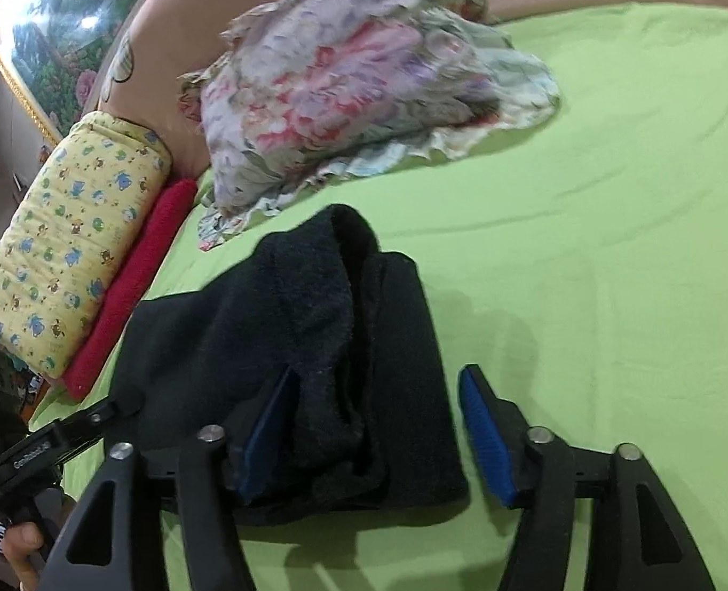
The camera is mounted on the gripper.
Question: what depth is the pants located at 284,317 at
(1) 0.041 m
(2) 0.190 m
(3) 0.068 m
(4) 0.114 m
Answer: (4)

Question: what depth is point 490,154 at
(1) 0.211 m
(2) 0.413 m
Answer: (1)

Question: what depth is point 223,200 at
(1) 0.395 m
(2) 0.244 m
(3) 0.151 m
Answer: (1)

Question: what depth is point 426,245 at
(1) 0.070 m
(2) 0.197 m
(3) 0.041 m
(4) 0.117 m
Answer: (2)

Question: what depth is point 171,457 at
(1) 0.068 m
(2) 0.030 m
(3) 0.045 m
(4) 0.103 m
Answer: (1)

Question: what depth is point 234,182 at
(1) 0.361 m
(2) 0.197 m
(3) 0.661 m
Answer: (1)

